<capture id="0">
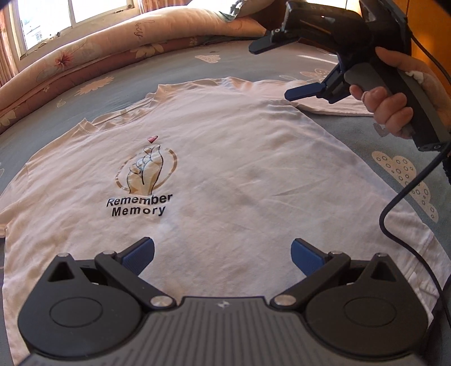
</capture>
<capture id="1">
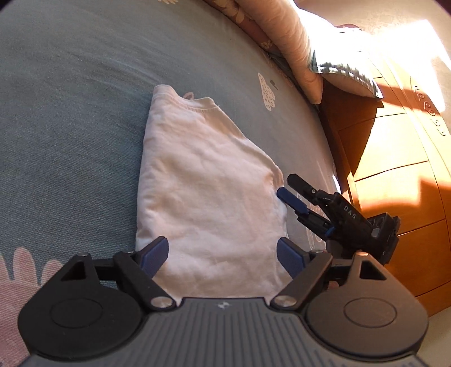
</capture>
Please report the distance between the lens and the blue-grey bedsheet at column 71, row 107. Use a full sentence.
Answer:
Along the camera's viewing axis, the blue-grey bedsheet at column 71, row 107 is 145 millimeters out.
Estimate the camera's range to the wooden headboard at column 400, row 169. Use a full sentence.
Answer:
The distance between the camera and the wooden headboard at column 400, row 169 comes out to 626 millimeters.
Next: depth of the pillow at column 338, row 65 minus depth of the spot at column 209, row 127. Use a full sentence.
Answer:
How much farther the pillow at column 338, row 65 is than the spot at column 209, row 127 from the camera: 379 millimeters.
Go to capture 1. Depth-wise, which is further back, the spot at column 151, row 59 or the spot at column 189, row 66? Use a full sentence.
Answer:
Seen from the camera, of the spot at column 151, row 59 and the spot at column 189, row 66 the further one is the spot at column 189, row 66.
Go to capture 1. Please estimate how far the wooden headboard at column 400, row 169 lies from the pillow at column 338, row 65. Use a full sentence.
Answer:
A straight line from the wooden headboard at column 400, row 169 to the pillow at column 338, row 65 would be 490 millimeters long.
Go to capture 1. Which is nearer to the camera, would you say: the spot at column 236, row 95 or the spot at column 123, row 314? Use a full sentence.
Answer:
Between the spot at column 236, row 95 and the spot at column 123, row 314, the one closer to the camera is the spot at column 123, row 314.
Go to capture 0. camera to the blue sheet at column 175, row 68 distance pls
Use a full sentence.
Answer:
Looking through the camera, the blue sheet at column 175, row 68 is about 522 millimeters away.
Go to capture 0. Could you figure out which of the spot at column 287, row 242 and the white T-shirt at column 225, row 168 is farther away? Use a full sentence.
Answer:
Comparing the spot at column 287, row 242 with the white T-shirt at column 225, row 168, the object at greater depth is the white T-shirt at column 225, row 168.
